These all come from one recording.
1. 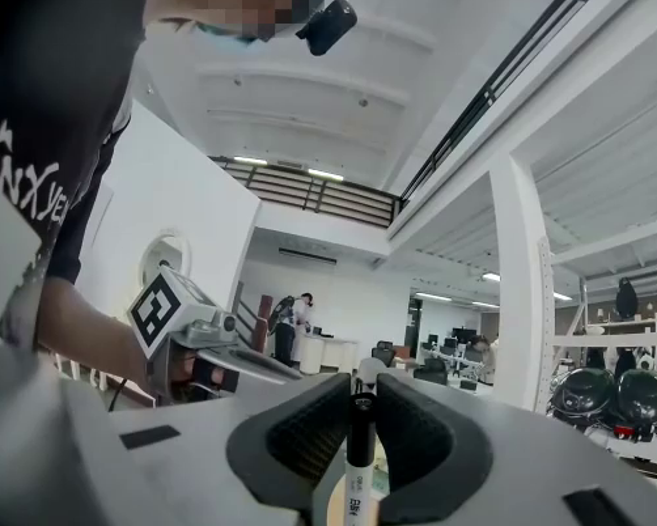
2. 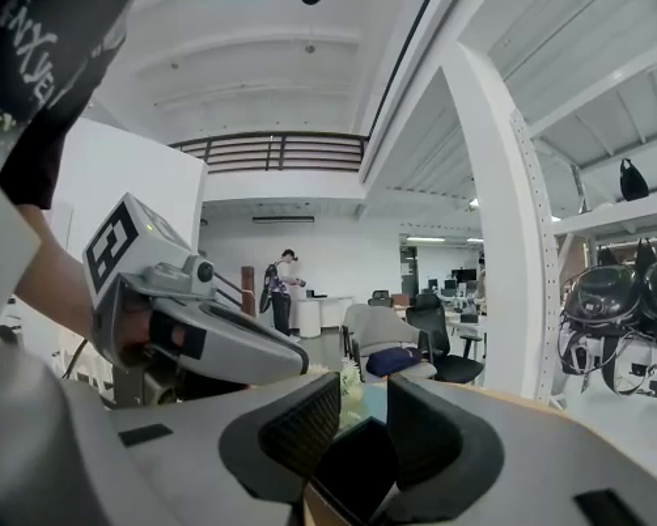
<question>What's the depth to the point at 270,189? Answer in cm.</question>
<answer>317</answer>
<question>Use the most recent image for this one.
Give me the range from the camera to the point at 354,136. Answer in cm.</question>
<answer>337</answer>
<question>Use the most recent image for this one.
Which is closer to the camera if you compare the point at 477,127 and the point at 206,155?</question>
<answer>point at 477,127</answer>
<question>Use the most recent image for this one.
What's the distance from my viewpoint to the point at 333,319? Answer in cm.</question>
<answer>403</answer>
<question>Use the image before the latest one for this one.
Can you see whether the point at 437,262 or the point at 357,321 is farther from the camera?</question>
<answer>point at 357,321</answer>
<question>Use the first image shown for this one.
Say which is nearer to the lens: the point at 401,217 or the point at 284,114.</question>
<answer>point at 401,217</answer>
